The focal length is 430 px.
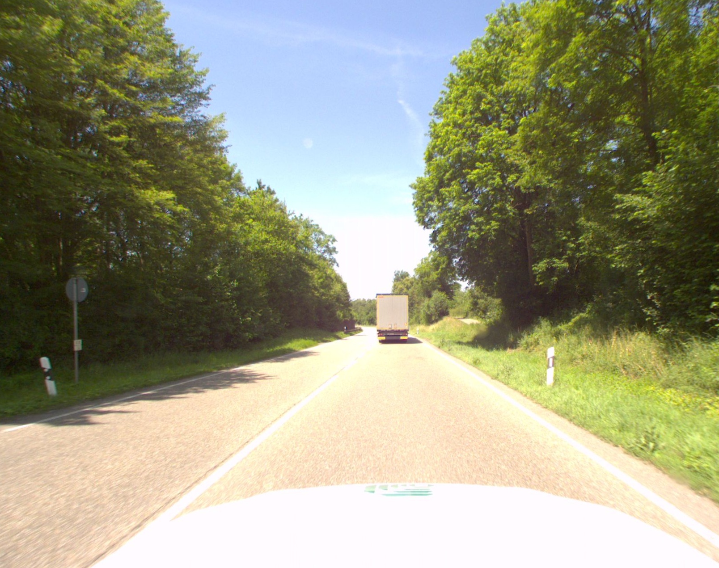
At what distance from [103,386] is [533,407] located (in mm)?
10320

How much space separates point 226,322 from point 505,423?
22.4m

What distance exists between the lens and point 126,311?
19.1 metres

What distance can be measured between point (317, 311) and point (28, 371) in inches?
1807

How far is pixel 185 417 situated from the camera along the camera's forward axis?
7.53m

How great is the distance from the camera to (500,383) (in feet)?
34.8

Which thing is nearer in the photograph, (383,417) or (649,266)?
(383,417)

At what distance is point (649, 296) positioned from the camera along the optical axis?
36.3 feet

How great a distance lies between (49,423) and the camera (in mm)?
7337

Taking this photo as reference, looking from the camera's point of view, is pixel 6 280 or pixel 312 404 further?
pixel 6 280

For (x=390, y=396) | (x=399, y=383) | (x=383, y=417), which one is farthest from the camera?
(x=399, y=383)

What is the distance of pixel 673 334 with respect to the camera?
1019 centimetres

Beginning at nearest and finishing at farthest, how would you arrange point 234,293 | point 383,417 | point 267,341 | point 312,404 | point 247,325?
point 383,417, point 312,404, point 234,293, point 247,325, point 267,341

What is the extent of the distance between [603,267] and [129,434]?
1603 cm

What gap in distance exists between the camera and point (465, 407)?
7624 mm

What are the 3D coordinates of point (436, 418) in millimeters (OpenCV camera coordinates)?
(1256, 2137, 6734)

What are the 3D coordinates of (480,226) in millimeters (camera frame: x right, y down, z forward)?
(5972, -2771, 21114)

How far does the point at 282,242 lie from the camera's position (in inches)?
1628

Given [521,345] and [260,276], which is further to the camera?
[260,276]

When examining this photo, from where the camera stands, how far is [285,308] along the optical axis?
135ft

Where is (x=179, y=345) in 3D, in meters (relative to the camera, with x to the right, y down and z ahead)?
(-9.06, 3.14, 22.69)

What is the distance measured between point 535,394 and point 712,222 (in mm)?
5283

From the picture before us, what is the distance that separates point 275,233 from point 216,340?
13.2m
